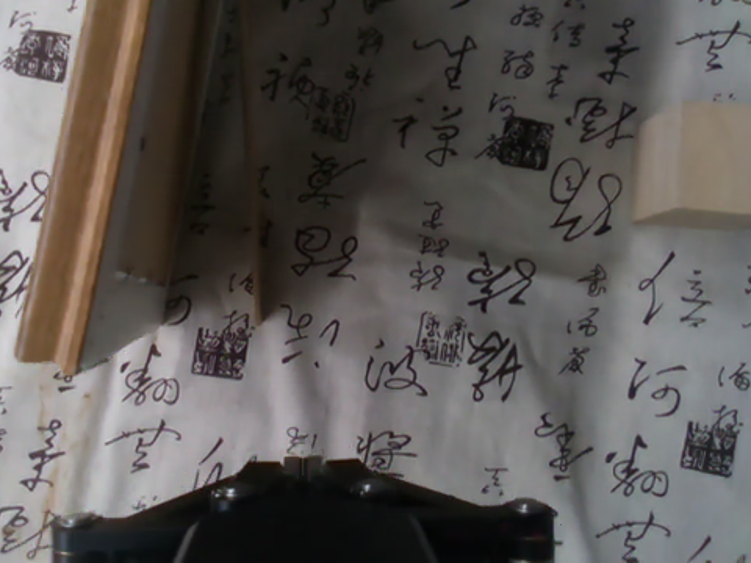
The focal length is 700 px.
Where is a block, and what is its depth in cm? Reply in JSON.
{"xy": [712, 150], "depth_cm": 38.3}
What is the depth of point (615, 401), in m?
0.430
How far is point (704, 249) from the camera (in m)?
0.436
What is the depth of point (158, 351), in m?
0.429
